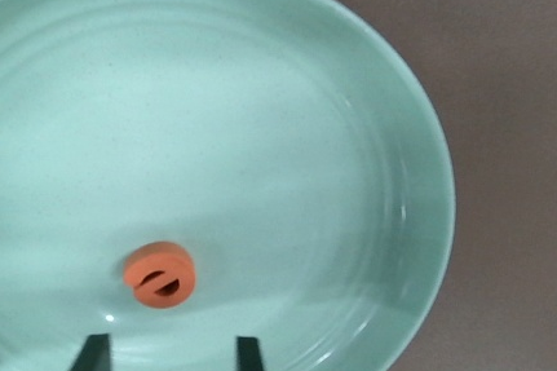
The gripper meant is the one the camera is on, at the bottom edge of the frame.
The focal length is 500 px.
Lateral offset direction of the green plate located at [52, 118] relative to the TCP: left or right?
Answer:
Left.
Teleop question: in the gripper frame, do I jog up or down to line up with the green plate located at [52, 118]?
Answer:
Up.
